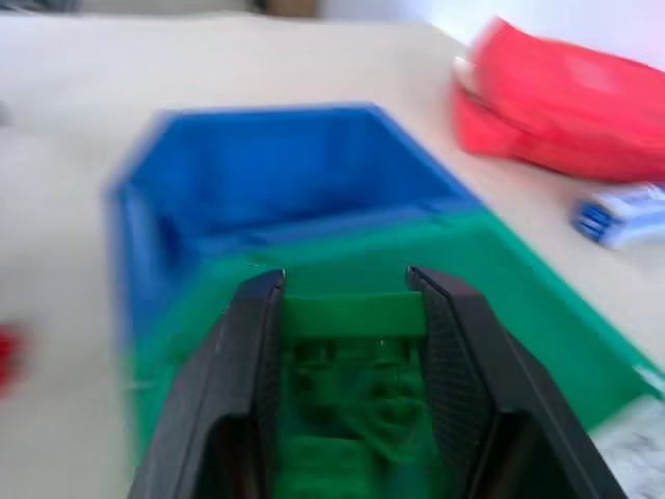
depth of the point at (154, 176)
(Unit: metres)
0.235 m
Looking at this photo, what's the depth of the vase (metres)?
This photo doesn't show any vase.
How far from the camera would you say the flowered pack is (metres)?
The camera can't see the flowered pack from here.
